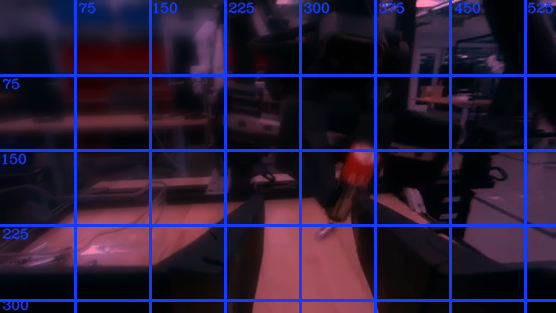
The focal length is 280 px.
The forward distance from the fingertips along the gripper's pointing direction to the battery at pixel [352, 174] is five centimetres.
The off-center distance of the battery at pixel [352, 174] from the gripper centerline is three centimetres to the right.
